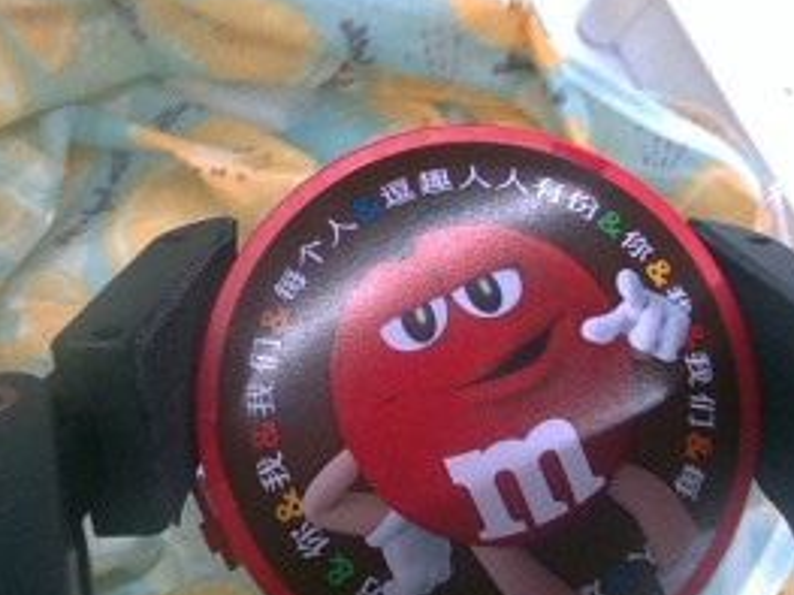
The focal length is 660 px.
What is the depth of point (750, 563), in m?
0.150
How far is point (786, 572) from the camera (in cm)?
15.4
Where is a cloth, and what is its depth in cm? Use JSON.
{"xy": [67, 86], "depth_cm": 16.1}
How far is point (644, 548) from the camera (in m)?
0.081
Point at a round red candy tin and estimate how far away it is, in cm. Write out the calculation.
Location: (478, 391)
Endpoints: (200, 385), (753, 385)
Size in the image = 753 − 200 = 553 px
Actual size ≈ 7.0 cm
Depth = focal length × actual size / size in the image = 660 × 7.0 / 553 = 8.4 cm
